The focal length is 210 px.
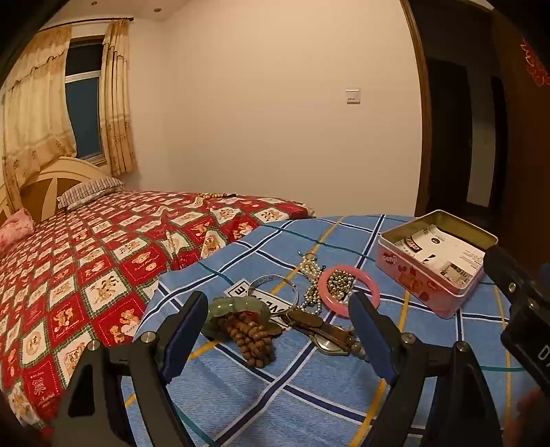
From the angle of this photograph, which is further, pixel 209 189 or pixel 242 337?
pixel 209 189

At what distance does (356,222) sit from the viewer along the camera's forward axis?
40.6 cm

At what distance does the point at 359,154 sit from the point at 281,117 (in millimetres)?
599

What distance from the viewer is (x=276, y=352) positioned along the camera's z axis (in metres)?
0.181

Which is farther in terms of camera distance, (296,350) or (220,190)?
(220,190)

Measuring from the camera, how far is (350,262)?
30.3 cm

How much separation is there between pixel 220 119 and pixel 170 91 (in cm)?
83.9

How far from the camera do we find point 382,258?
0.903 feet

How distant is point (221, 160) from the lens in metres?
1.722

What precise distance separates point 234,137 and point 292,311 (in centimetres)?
165.0

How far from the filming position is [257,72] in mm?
1224

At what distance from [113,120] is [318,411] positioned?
7.812 ft

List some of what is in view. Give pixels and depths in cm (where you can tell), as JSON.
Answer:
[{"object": "blue checked cloth", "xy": [309, 378], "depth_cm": 15.0}, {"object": "pink bangle", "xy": [349, 289]}]

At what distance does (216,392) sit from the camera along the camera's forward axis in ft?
0.447

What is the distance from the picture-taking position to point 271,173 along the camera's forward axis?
1567 millimetres

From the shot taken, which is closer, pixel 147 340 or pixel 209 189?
pixel 147 340

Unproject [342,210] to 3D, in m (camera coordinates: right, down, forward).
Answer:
(0.457, -0.185, 1.442)

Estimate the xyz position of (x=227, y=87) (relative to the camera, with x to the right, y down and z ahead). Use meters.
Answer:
(-0.407, -1.215, 1.374)
